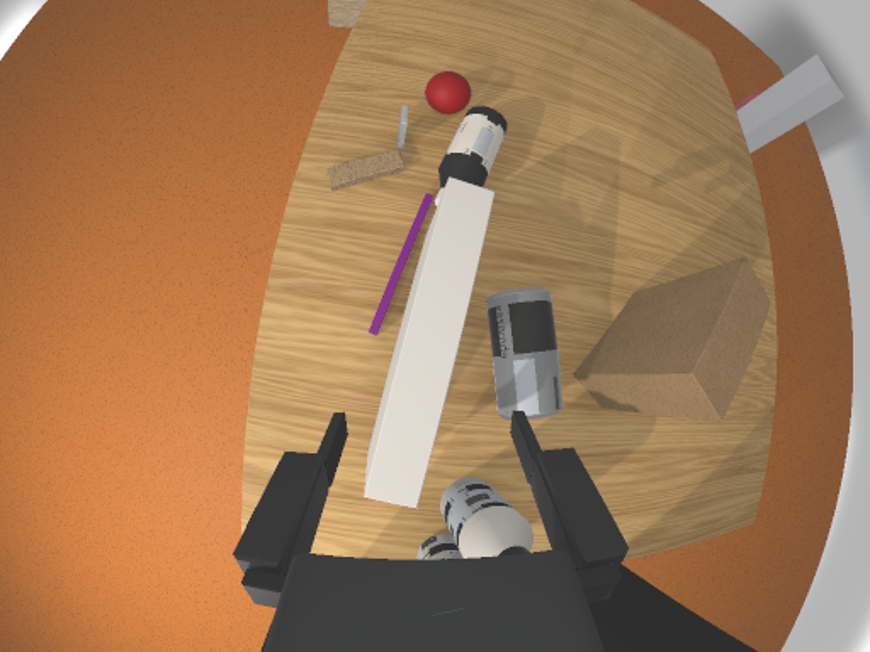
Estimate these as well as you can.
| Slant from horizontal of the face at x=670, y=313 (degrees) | 90 |
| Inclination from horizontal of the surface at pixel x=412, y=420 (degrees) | 0 |
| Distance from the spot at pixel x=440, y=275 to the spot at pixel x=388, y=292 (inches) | 4.8 |
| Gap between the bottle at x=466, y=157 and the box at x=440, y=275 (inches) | 1.1 |
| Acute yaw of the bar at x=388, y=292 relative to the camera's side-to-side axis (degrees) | 70 |
